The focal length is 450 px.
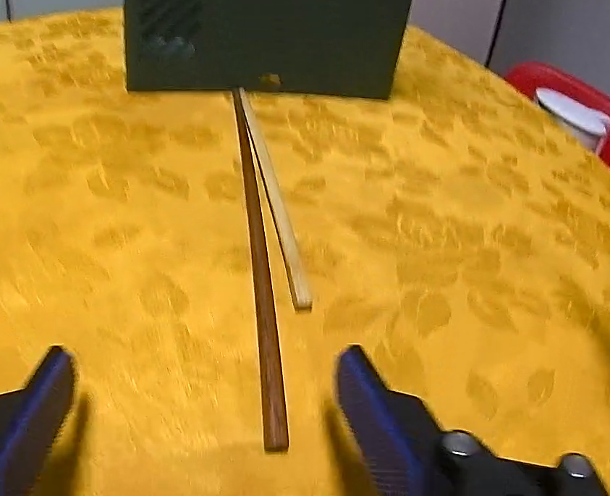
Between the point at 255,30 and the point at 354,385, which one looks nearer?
the point at 354,385

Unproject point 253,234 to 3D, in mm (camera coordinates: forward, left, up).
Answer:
(197, 23, 6)

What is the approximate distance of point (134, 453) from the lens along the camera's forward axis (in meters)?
0.114

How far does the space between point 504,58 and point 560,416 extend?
239.0 cm

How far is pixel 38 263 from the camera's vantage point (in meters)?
0.158

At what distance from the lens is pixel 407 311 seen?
0.596ft

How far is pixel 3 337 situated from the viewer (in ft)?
0.425

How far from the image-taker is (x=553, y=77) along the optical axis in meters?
0.718

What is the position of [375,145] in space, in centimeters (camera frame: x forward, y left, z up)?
(28.5, -4.7, 6.5)

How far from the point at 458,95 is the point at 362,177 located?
22.5cm

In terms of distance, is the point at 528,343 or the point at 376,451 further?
the point at 528,343

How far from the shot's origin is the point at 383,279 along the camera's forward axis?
0.193 metres

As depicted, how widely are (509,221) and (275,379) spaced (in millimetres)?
185

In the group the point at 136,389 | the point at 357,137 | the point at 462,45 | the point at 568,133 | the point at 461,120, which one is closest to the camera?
the point at 136,389

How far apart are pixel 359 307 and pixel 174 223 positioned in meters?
0.089

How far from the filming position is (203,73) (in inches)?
11.54

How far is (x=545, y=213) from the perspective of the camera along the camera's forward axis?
274 mm

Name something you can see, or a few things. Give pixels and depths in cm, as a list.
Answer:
- dark green utensil holder (262, 22): 27.8 cm
